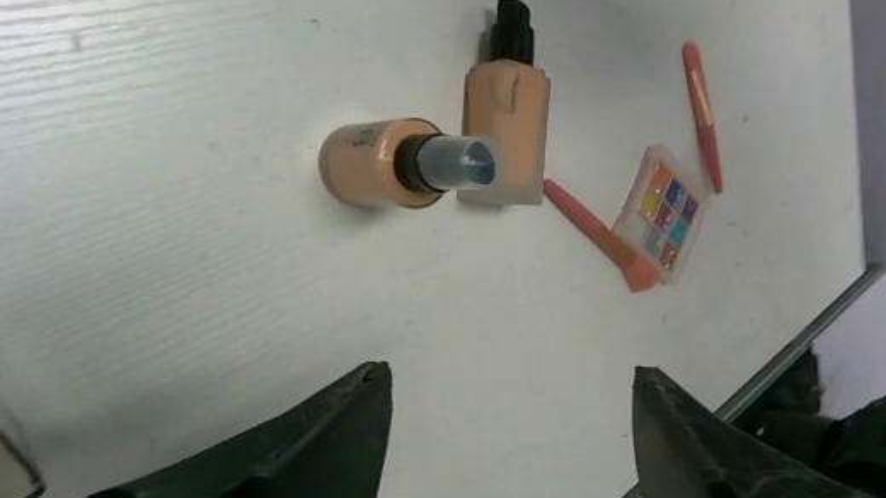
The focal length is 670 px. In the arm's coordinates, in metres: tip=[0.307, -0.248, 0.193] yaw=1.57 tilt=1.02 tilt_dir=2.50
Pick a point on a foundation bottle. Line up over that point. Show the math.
Foundation bottle: pixel (505, 104)
Going straight down, the gripper lands at: (226, 303)
Offset right in the image ≈ 0.124 m
Offset up in the image ≈ 0.089 m
Image right, in the arm's axes = (cos(yaw), sin(yaw)) = (cos(1.57), sin(1.57)) = (0.001, 1.000)
Image up, in the arm's axes = (-sin(yaw), cos(yaw)) = (-1.000, 0.001)
Move = offset right * image right + offset up * image up = 0.124 * (0.001, 1.000) + 0.089 * (-1.000, 0.001) = (-0.089, 0.124) m
New position = tip + move = (0.307, -0.248) + (-0.089, 0.124) = (0.218, -0.124) m
Distance to move = sqrt((-0.089)^2 + 0.124^2) = 0.153 m
Lined up already (within 0.02 m)? 0.153 >= 0.02, so no
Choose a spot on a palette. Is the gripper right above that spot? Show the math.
Palette: pixel (660, 219)
Going straight down, the gripper lands at: (226, 303)
Offset right in the image ≈ 0.281 m
Offset up in the image ≈ 0.033 m
Image right, in the arm's axes = (cos(yaw), sin(yaw)) = (cos(1.57), sin(1.57)) = (0.001, 1.000)
Image up, in the arm's axes = (-sin(yaw), cos(yaw)) = (-1.000, 0.001)
Move = offset right * image right + offset up * image up = 0.281 * (0.001, 1.000) + 0.033 * (-1.000, 0.001) = (-0.033, 0.281) m
New position = tip + move = (0.307, -0.248) + (-0.033, 0.281) = (0.274, 0.033) m
Distance to move = sqrt((-0.033)^2 + 0.281^2) = 0.283 m
Lined up (within 0.02 m)? 0.283 >= 0.02, so no
